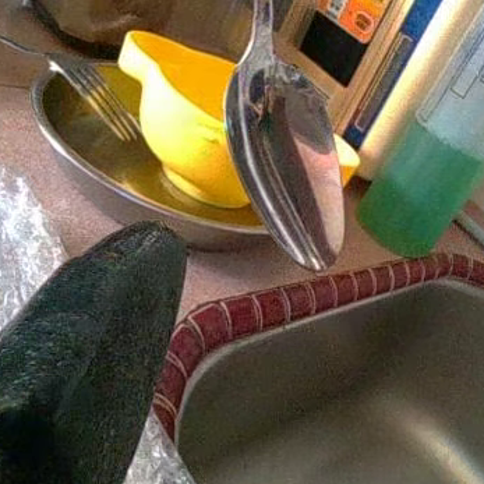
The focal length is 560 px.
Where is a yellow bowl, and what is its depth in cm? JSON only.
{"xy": [201, 175], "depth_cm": 28.4}
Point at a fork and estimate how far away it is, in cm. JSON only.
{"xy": [74, 67], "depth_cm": 30.4}
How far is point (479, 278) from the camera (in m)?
0.413
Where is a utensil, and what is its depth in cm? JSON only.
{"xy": [106, 156], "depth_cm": 29.2}
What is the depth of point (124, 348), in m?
0.074
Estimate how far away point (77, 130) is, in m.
0.294
